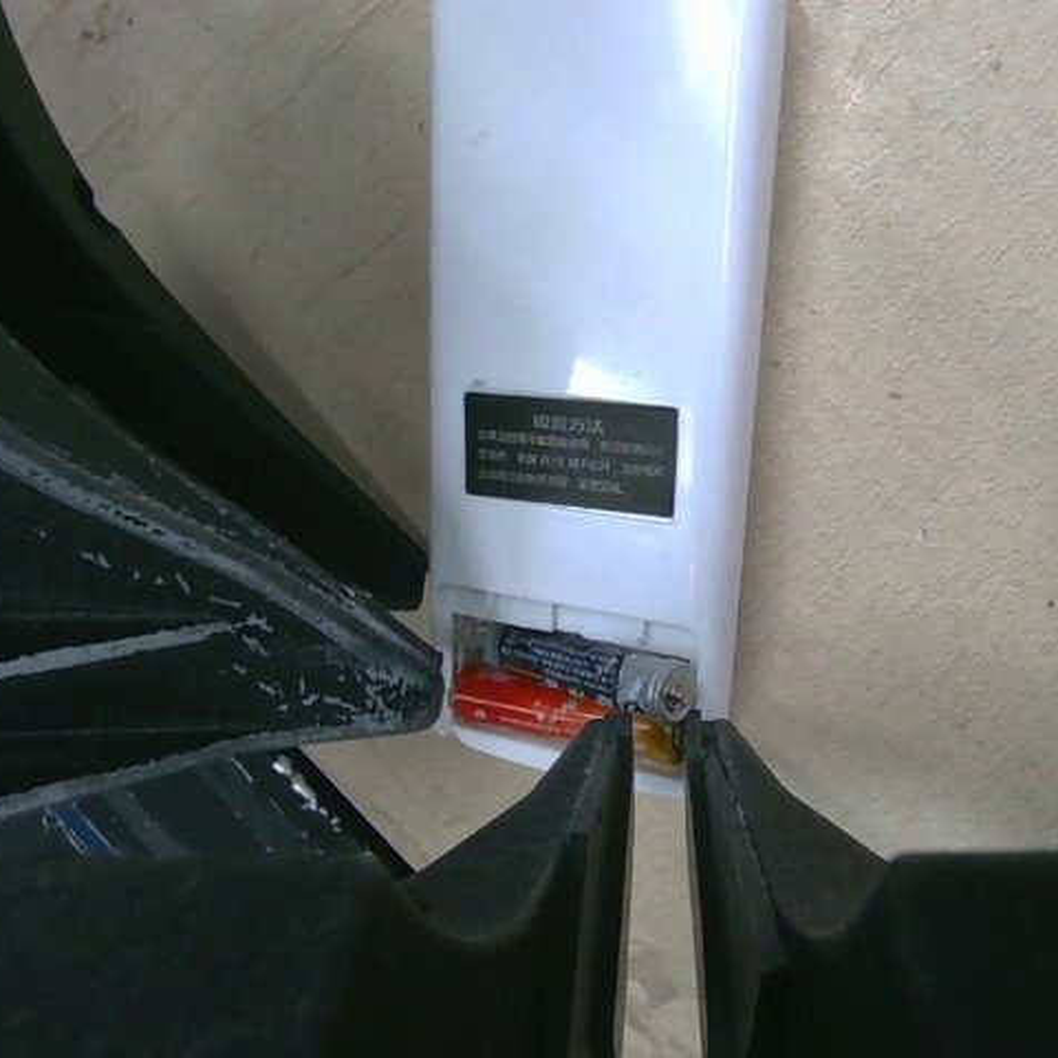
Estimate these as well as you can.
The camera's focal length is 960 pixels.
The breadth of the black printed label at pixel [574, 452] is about 0.017 meters.
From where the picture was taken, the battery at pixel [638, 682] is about 0.153 meters away.
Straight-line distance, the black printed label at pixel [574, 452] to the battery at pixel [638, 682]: 0.038 meters.
